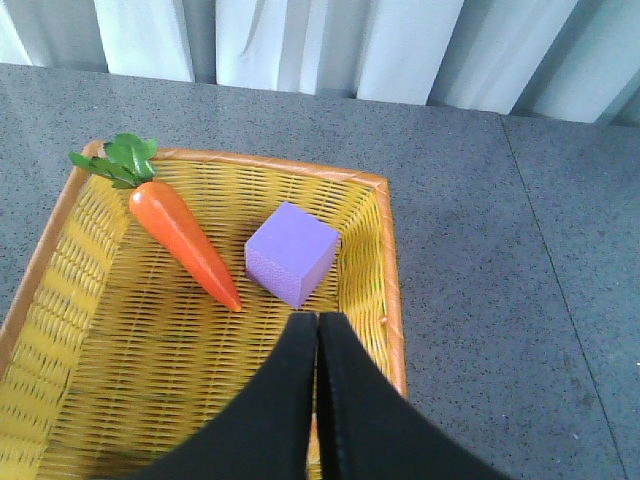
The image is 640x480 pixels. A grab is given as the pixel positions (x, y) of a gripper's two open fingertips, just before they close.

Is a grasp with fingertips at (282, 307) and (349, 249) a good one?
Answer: Yes

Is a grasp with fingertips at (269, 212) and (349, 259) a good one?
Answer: Yes

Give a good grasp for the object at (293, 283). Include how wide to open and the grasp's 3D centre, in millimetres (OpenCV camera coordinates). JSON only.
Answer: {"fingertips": [[246, 237], [328, 286]], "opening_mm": 87, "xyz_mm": [-27, 30, 443]}

